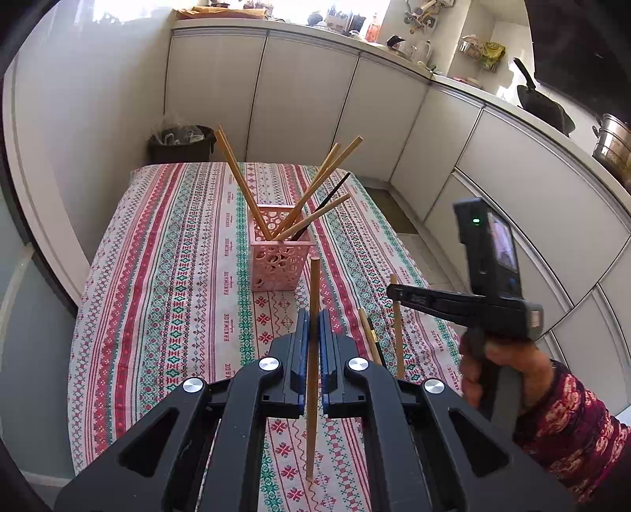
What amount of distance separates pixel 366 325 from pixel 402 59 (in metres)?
1.142

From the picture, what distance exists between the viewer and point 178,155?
68.7 cm

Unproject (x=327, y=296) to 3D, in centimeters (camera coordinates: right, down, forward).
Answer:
(1.8, 5.8, 35.8)

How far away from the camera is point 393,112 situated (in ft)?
3.252

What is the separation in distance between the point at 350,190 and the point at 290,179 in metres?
0.155

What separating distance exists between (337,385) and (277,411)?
0.020 m

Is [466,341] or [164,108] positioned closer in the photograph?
[466,341]

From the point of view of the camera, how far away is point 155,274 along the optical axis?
29.9 centimetres

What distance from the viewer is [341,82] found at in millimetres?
848

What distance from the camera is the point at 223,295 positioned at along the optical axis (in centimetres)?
31.5

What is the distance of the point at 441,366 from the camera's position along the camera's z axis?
0.304 metres

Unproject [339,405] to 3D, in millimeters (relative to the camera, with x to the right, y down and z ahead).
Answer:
(7, 43, 61)

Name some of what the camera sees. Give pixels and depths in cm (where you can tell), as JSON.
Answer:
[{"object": "patterned tablecloth", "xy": [166, 276], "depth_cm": 30.4}, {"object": "wooden chopstick", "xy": [314, 284]}, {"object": "pink perforated basket", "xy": [276, 264], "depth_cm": 30.1}, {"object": "black chopstick", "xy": [378, 344]}, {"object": "patterned sleeve", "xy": [572, 414]}, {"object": "dark bin", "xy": [182, 144]}]

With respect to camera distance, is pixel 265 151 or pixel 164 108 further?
pixel 265 151

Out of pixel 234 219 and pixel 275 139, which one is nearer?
pixel 234 219

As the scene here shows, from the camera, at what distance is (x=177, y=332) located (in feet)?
0.847

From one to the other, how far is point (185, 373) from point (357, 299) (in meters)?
0.266

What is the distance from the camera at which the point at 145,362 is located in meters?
0.213
